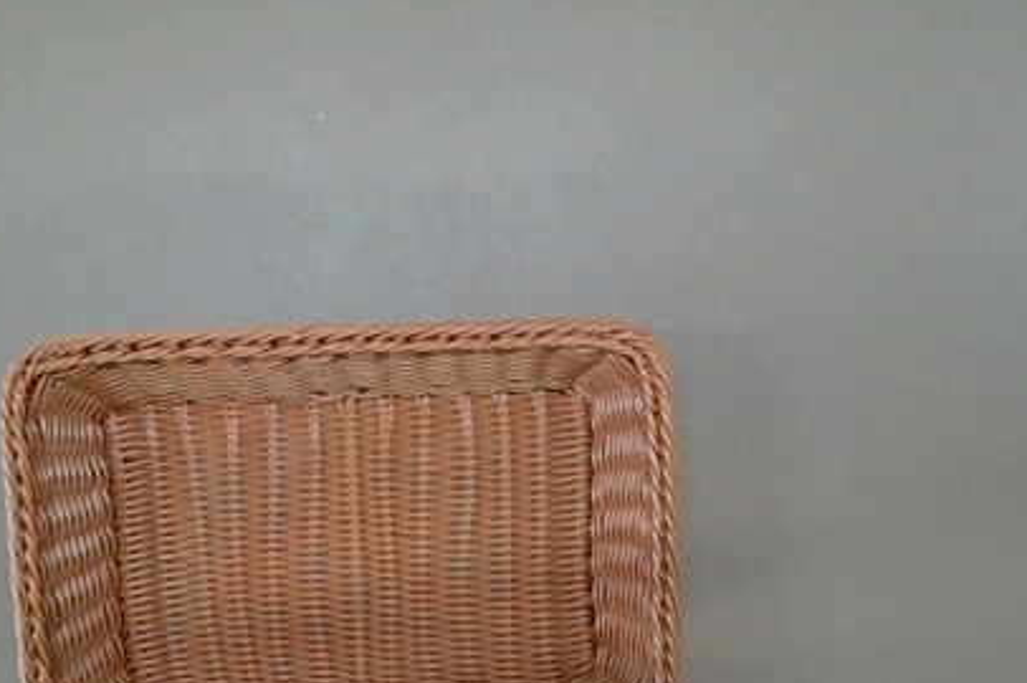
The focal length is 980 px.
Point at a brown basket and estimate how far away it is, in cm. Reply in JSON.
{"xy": [325, 557], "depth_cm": 56.5}
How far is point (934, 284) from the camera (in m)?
0.563
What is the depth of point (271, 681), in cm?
57.2
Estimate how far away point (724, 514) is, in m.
0.573
